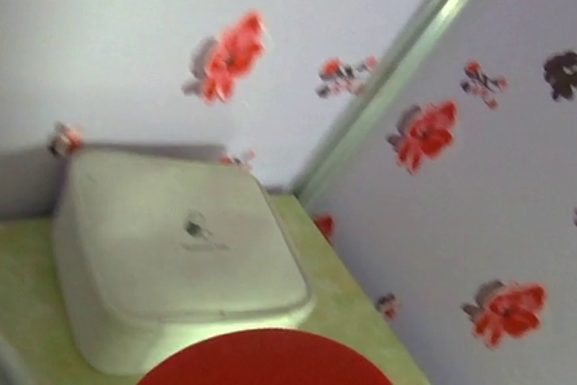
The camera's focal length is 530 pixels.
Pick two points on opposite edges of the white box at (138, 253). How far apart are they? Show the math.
True size: about 26.2 cm
Opposite edges: (59, 278), (274, 213)
Size in the image = sqrt((274 - 59)^2 + (278 - 213)^2) = 225 px
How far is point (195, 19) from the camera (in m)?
0.53
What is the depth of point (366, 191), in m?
0.85
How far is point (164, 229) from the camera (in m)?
0.55
